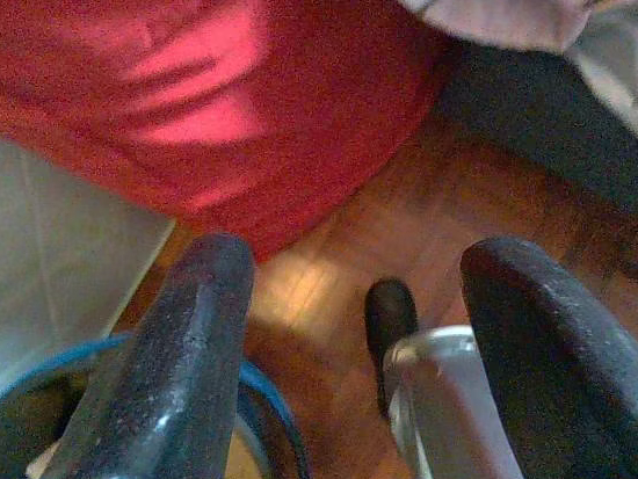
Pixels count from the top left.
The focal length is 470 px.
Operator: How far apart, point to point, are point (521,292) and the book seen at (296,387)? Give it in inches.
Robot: No book in view.
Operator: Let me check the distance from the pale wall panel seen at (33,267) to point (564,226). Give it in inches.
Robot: 25.7
